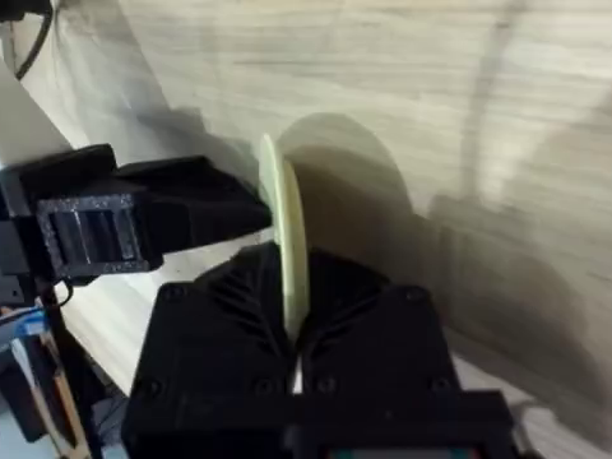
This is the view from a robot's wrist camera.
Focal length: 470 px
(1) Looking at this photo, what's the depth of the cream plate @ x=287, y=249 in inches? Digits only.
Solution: 6.4
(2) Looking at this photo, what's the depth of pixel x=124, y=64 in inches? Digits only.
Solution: 12.1
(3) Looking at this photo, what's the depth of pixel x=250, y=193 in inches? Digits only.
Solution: 10.1
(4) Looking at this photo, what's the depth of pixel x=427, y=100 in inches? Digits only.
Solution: 6.6
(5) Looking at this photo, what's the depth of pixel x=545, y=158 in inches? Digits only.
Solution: 5.8
